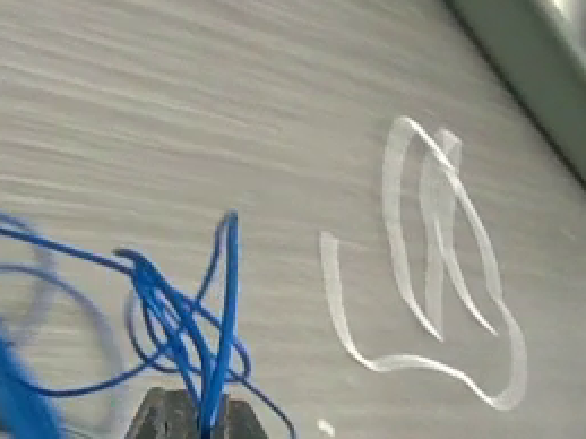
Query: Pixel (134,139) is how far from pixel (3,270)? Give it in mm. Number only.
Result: 87
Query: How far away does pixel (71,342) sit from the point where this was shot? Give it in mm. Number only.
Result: 334
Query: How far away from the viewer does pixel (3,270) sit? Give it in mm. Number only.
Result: 322
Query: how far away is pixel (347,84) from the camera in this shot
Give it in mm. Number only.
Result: 481
